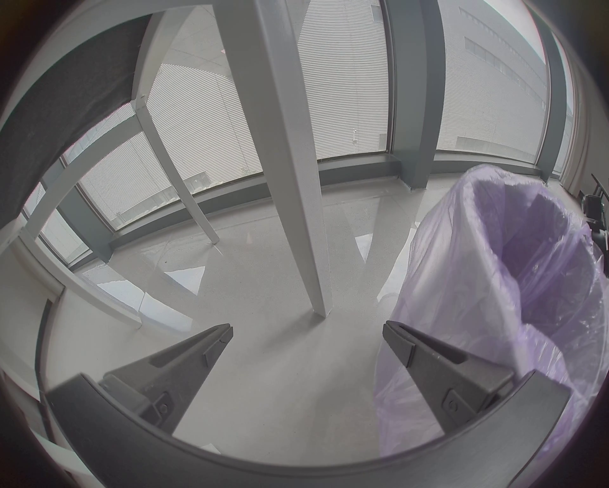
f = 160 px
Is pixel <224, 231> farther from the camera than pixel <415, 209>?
yep

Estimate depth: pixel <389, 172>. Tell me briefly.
Close to 0.496 meters.

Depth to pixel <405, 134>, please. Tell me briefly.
Pixel <405, 134> sits about 0.380 meters away.

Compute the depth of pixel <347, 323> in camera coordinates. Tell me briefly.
Around 0.257 meters.

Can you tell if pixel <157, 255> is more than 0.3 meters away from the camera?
yep

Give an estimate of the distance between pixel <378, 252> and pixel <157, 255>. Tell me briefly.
roughly 0.706 meters

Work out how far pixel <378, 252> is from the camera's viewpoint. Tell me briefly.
0.338 meters or so.

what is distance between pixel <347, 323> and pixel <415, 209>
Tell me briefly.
The distance is about 0.365 meters.

